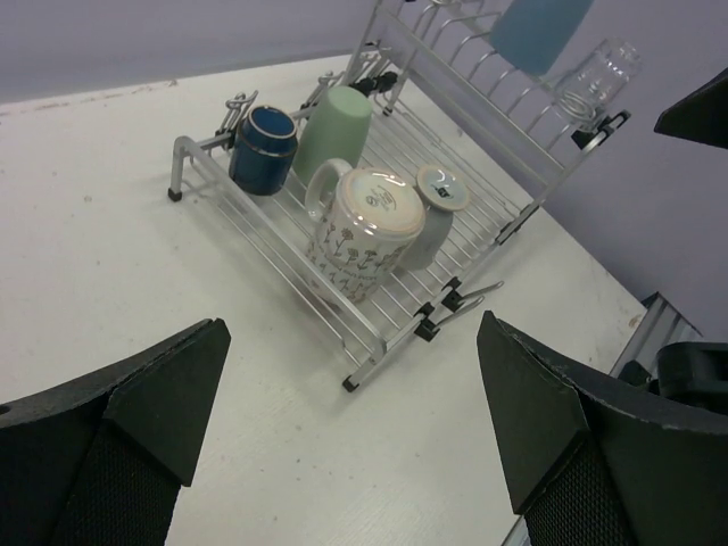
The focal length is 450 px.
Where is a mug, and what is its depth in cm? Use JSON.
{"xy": [372, 218], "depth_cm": 38.1}
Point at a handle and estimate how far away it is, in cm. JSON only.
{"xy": [337, 167], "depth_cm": 42.9}
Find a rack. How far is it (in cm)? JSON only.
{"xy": [403, 27], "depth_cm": 51.1}
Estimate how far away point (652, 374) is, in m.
0.643
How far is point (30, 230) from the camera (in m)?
0.427
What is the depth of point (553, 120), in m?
0.779
